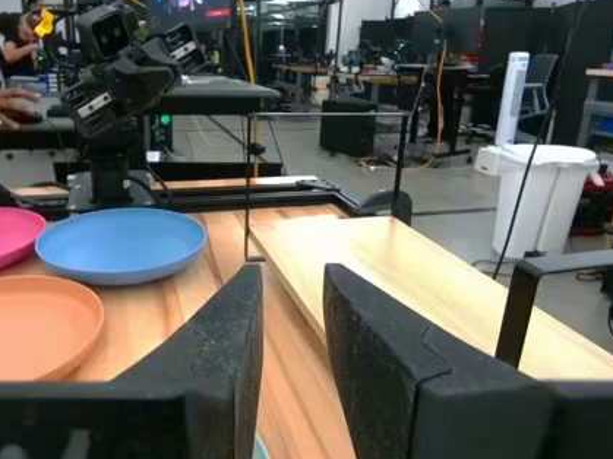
In tool terms, how much left/right and up/down until the tool tip points at the orange plate at column 8, row 328?
left: 23.8 cm, then down: 20.8 cm
Is the orange plate at column 8, row 328 still farther away than 10 cm along the line the tool tip is pointing? True or false?
true
